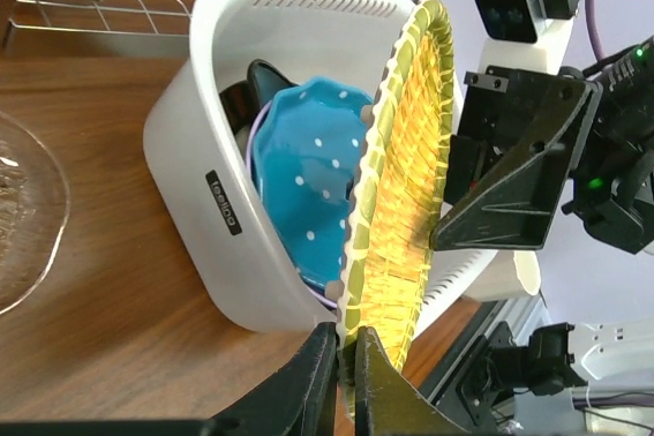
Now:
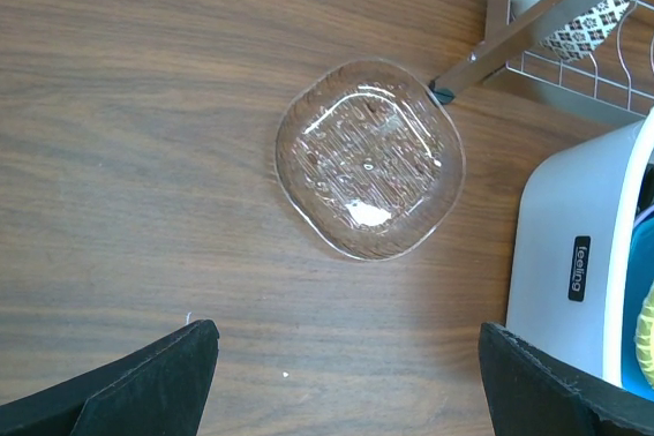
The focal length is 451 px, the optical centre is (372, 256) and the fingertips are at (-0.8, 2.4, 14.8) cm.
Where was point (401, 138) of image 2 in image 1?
out of view
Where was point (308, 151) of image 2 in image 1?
out of view
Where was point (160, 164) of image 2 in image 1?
out of view
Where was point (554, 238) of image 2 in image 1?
[191, 186]
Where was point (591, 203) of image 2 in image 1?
[198, 137]
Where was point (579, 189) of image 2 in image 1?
[185, 129]
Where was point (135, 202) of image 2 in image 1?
out of view
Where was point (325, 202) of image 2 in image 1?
out of view
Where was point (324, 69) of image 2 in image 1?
out of view
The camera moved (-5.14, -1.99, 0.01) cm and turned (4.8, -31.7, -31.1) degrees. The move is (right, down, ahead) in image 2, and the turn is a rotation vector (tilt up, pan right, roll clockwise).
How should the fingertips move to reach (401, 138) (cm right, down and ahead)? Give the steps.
Same point in image 1: out of view, so can't triangulate
Depth ≈ 37.0 cm
Right of the camera = (x − centre x) × depth / focal length = (401 − 372) × 37.0 / 451 = 2.4 cm
Down from the camera = (y − centre y) × depth / focal length = (138 − 256) × 37.0 / 451 = -9.7 cm
From the fingertips = (right, down, depth) − fingertips = (2.4, -9.7, 37.0) − (-0.8, 2.4, 14.8) = (3.2, -12.1, 22.2) cm
Between the fingers? no
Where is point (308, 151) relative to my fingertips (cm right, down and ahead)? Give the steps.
Same point in image 1: out of view, so can't triangulate
Depth ≈ 34.4 cm
Right of the camera = (x − centre x) × depth / focal length = (308 − 372) × 34.4 / 451 = -4.9 cm
Down from the camera = (y − centre y) × depth / focal length = (151 − 256) × 34.4 / 451 = -8.0 cm
From the fingertips = (right, down, depth) − fingertips = (-4.9, -8.0, 34.4) − (-0.8, 2.4, 14.8) = (-4.1, -10.4, 19.6) cm
Between the fingers? no
